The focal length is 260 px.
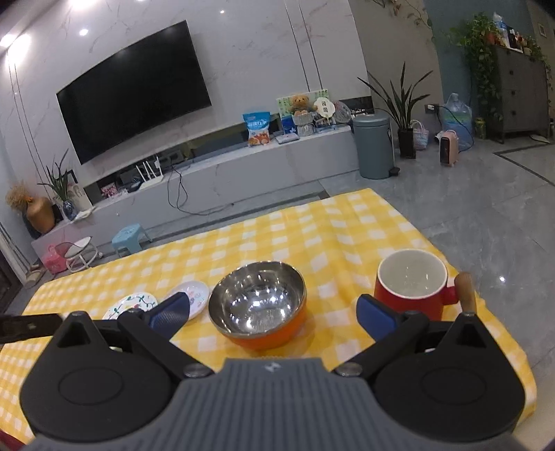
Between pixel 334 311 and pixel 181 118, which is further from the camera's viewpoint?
pixel 181 118

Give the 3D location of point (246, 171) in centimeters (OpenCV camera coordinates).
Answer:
(-19.1, -42.8, 175.2)

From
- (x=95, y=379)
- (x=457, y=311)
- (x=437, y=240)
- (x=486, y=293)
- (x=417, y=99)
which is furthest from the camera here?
(x=417, y=99)

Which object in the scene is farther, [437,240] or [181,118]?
[181,118]

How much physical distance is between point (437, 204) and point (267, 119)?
1.30 meters

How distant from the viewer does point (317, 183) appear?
178.0cm

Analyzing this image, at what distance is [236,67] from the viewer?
1593 millimetres

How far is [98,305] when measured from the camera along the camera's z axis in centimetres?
50.1

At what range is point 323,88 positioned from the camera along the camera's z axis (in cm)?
172.4

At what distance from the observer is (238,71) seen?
1.61 meters

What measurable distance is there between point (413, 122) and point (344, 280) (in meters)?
2.02

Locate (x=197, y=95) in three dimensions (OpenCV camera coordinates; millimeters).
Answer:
(-535, -975, 1592)

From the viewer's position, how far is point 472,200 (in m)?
1.13

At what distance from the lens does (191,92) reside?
1.58m

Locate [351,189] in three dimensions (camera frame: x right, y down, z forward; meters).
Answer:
(0.488, -0.277, 1.583)

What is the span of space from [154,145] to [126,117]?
1.081ft

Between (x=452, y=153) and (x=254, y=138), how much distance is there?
146.7 centimetres

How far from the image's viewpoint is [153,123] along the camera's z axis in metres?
1.65

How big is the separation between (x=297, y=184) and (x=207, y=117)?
84.6 centimetres

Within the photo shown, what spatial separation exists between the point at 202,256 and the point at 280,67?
1.66 meters

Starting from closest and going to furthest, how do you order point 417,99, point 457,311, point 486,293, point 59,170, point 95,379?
point 95,379, point 457,311, point 486,293, point 417,99, point 59,170

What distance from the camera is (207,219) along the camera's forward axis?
5.778 feet
